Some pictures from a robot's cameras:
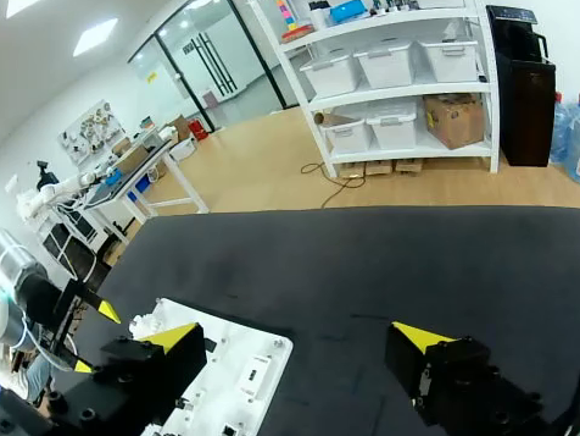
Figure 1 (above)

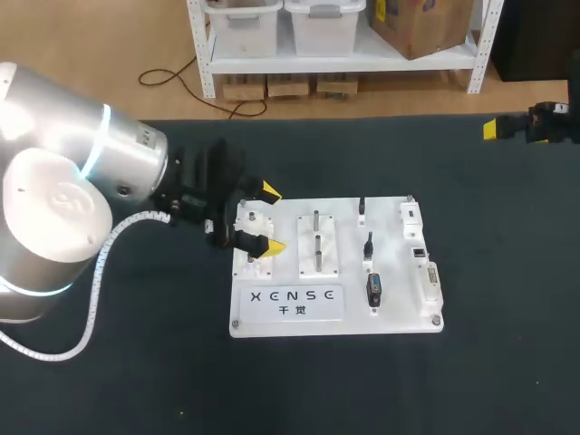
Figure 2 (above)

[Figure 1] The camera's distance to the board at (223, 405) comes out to 242 millimeters.
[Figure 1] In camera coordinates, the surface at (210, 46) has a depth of 2768 millimeters.
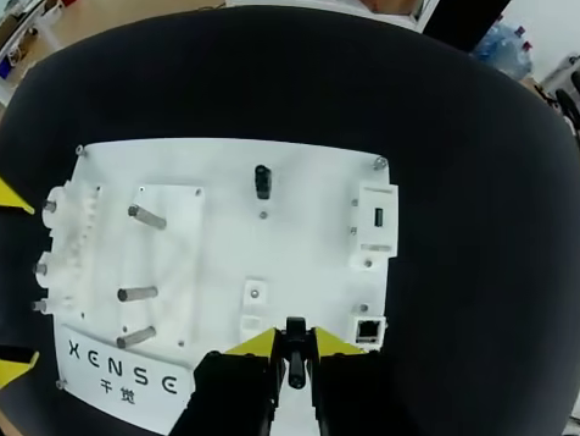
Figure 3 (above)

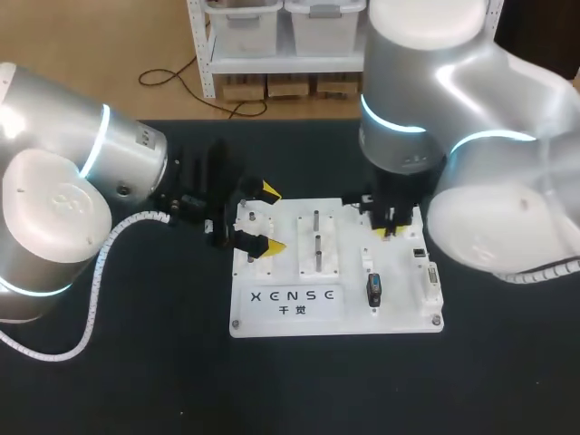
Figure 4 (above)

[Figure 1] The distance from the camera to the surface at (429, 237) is 301 millimeters.
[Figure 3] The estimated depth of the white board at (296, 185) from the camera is 184 millimeters.
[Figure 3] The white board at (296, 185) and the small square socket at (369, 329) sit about 111 millimeters from each other.
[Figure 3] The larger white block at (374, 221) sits 157 millimeters from the camera.
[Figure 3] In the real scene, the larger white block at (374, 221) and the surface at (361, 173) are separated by 46 millimeters, point to point.
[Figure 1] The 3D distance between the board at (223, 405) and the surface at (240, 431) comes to 48 millimeters.
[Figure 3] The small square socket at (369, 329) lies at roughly 149 millimeters from the camera.
